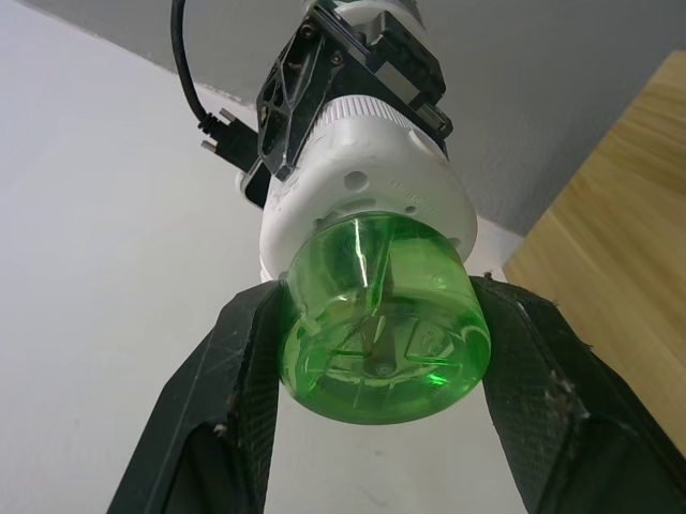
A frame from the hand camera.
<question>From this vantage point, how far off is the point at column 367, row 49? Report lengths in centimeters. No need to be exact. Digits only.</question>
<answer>13</answer>
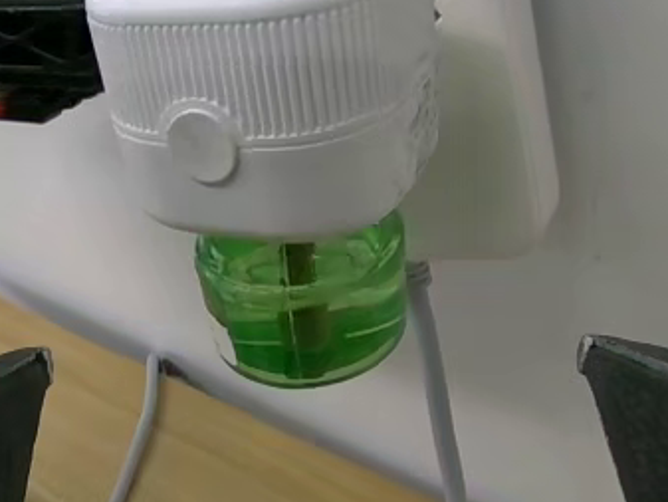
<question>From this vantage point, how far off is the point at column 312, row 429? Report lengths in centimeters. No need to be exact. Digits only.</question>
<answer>43</answer>
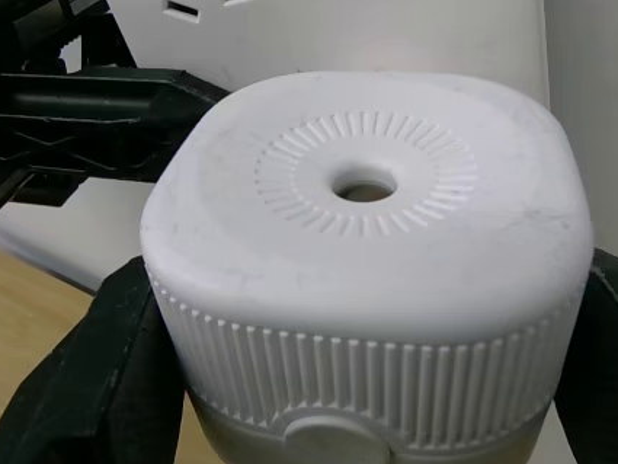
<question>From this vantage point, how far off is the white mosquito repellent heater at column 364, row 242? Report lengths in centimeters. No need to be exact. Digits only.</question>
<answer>7</answer>
